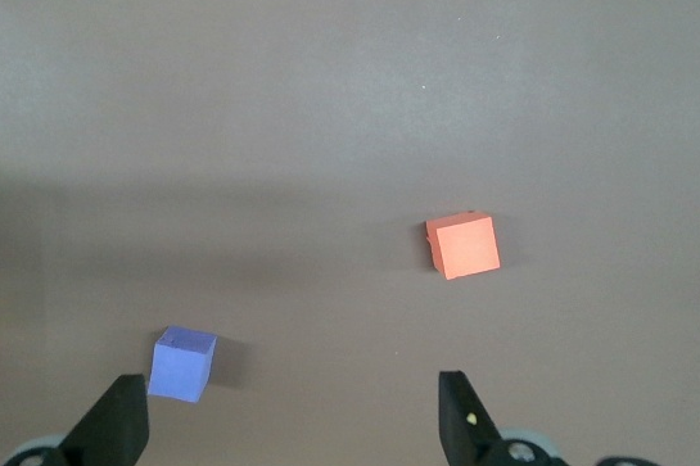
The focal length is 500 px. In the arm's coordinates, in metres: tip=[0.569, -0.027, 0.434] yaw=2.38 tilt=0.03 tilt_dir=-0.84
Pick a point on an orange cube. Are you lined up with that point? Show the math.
Orange cube: pixel (461, 238)
Spot straight below the gripper: (323, 206)
Gap right in the picture ≈ 0.151 m
Gap up in the picture ≈ -0.029 m
Picture right, in the arm's axes = (cos(yaw), sin(yaw)) = (cos(2.38), sin(2.38)) = (-0.724, 0.690)
Picture up, in the arm's axes = (-sin(yaw), cos(yaw)) = (-0.690, -0.724)
Move = gap right × picture right + gap up × picture up = 0.151 × (-0.724, 0.690) + (-0.029) × (-0.690, -0.724) = (-0.089, 0.125) m
New position = tip + move = (0.569, -0.027) + (-0.089, 0.125) = (0.480, 0.098) m
Distance to move = √((-0.089)² + 0.125²) = 0.153 m
Lined up (within 0.02 m)? 0.153 ≥ 0.02, so no
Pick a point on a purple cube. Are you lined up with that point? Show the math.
Purple cube: pixel (183, 356)
Spot straight below the gripper: (323, 206)
Gap right in the picture ≈ -0.162 m
Gap up in the picture ≈ -0.162 m
Picture right, in the arm's axes = (cos(yaw), sin(yaw)) = (cos(2.38), sin(2.38)) = (-0.724, 0.690)
Picture up, in the arm's axes = (-sin(yaw), cos(yaw)) = (-0.690, -0.724)
Move = gap right × picture right + gap up × picture up = -0.162 × (-0.724, 0.690) + (-0.162) × (-0.690, -0.724) = (0.229, 0.006) m
New position = tip + move = (0.569, -0.027) + (0.229, 0.006) = (0.798, -0.021) m
Distance to move = √(0.229² + 0.006²) = 0.229 m
Lined up (within 0.02 m)? 0.229 ≥ 0.02, so no
